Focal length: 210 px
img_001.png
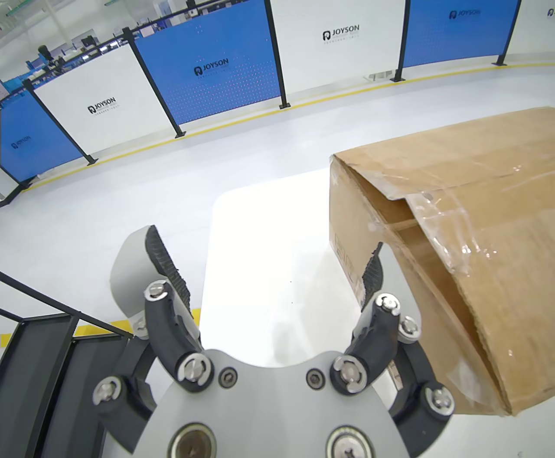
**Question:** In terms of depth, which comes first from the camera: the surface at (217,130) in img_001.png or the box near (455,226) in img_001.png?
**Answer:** the box near (455,226) in img_001.png

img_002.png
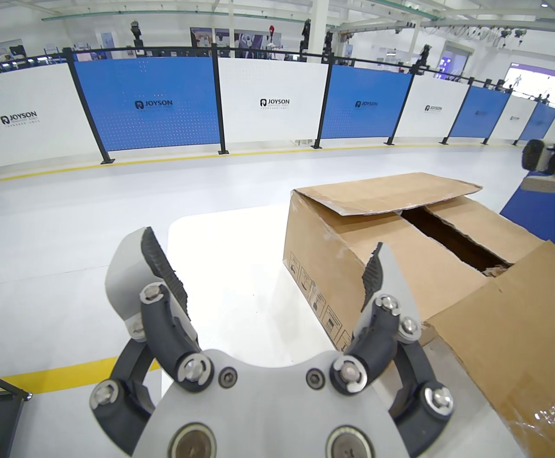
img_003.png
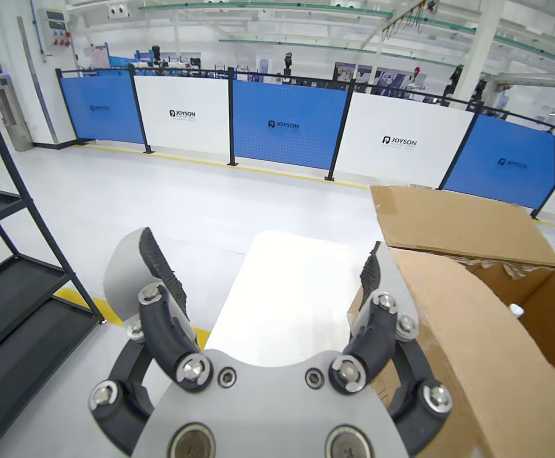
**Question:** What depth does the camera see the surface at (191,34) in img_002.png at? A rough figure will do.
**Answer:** roughly 3.5 metres

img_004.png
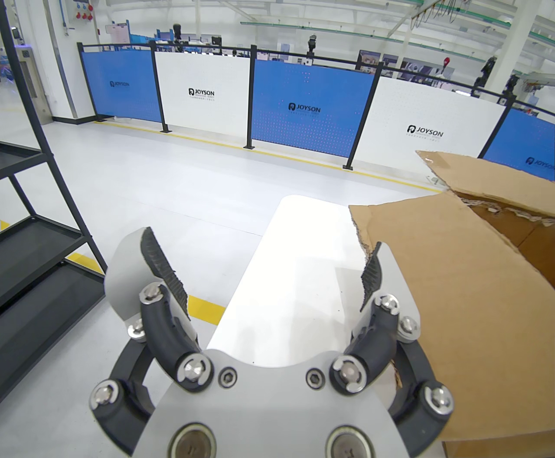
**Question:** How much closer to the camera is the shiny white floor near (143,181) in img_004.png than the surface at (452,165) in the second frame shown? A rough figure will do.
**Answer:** 1.0 metres

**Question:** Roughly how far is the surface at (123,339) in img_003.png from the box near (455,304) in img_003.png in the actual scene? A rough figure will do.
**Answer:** roughly 1.2 metres

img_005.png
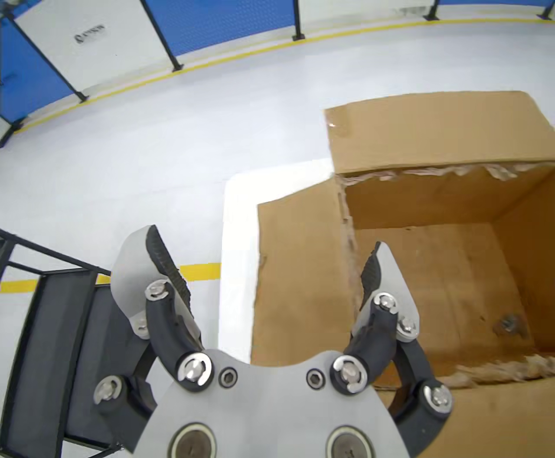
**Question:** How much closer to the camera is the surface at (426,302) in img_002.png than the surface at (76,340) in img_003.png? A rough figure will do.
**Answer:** 0.7 metres

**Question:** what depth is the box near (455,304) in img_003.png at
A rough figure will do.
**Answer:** roughly 0.2 metres

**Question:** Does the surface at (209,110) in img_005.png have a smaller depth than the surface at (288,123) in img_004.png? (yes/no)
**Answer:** yes

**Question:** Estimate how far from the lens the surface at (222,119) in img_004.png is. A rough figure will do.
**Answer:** roughly 2.9 metres

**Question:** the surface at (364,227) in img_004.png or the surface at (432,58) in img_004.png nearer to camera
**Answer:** the surface at (364,227) in img_004.png

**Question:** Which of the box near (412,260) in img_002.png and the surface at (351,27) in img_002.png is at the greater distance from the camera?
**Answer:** the surface at (351,27) in img_002.png

